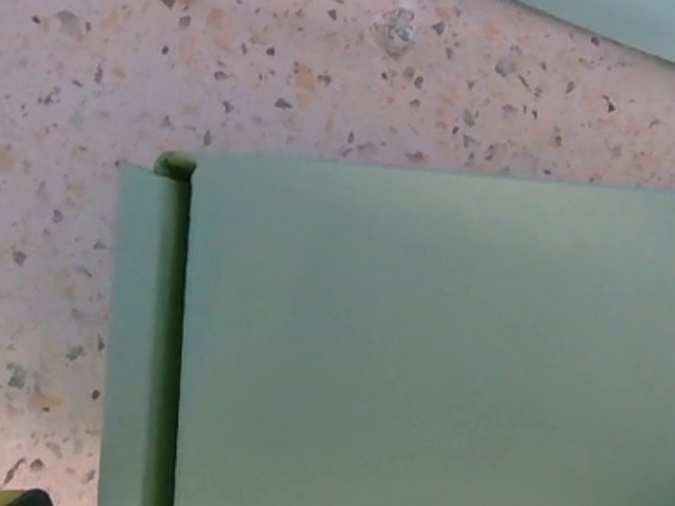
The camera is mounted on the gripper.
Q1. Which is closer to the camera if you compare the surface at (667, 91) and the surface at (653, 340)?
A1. The surface at (653, 340).

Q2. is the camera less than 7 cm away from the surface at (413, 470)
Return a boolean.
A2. False

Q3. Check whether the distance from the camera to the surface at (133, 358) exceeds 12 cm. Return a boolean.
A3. False

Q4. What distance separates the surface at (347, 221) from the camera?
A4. 8.6 cm.

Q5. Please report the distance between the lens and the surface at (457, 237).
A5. 8.7 cm.

